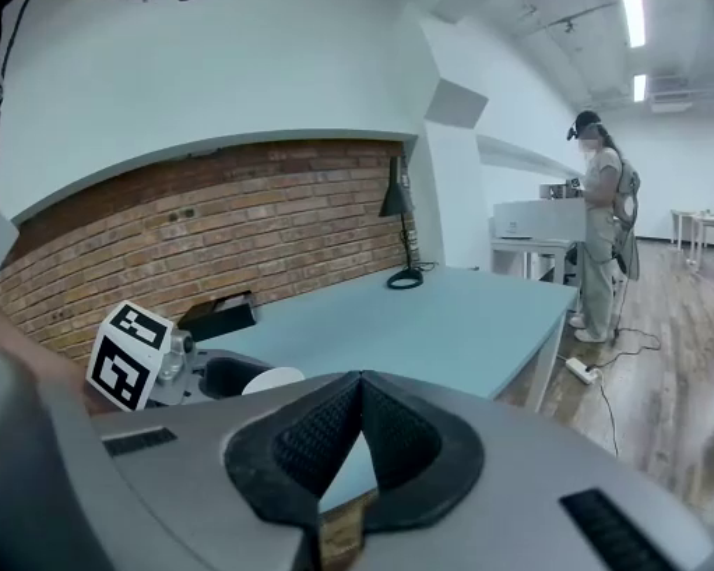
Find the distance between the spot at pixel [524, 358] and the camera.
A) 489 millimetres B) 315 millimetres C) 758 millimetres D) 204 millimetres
B)
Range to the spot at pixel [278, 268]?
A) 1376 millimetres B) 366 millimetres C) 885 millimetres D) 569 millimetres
C)
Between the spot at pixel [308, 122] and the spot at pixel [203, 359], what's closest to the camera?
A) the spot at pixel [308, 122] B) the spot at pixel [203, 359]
B)
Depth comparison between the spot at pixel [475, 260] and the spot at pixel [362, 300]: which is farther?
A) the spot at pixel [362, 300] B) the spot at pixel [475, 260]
B)
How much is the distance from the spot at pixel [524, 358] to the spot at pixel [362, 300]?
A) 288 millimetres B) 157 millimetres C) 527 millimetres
C)
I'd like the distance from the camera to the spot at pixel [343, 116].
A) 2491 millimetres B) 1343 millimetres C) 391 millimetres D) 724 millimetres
D)
